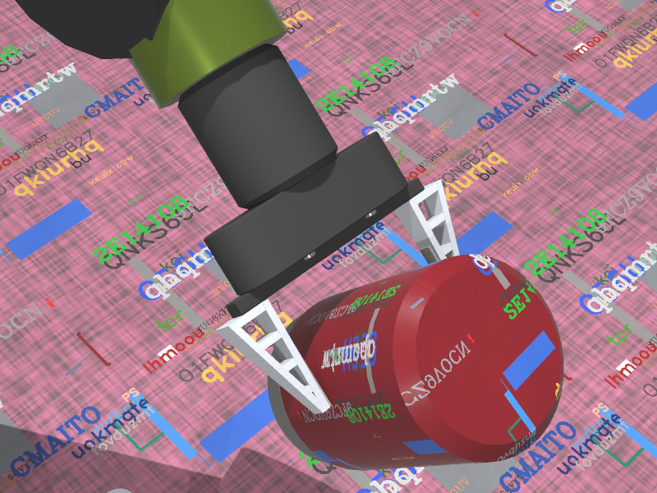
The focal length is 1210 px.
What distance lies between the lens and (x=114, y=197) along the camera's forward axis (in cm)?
94.6

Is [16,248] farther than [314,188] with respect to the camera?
Yes

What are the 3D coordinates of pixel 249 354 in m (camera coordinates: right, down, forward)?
(-0.030, 0.041, 0.461)

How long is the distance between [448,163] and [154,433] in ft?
1.070

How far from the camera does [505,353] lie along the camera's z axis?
44.5 cm

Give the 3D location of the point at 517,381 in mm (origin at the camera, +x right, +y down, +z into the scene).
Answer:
(70, 50, 445)

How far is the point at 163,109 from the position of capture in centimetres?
100.3

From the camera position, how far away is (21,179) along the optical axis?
956 mm

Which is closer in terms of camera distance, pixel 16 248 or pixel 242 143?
pixel 242 143

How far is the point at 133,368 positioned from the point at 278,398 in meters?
0.357

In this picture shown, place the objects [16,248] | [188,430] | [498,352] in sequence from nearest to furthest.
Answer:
1. [498,352]
2. [188,430]
3. [16,248]

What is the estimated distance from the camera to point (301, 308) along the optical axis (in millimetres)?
884

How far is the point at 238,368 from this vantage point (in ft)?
2.797

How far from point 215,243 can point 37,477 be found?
403 mm

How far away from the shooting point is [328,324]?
0.482 m

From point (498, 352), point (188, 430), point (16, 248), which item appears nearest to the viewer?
point (498, 352)

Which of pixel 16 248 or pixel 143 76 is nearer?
pixel 143 76

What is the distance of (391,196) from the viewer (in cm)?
48.6

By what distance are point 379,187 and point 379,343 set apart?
0.245 ft

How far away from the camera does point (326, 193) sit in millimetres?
472

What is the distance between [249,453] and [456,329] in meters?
0.404

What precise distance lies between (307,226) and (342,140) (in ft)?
1.727

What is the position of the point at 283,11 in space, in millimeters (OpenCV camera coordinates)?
(-40, -210, 1078)
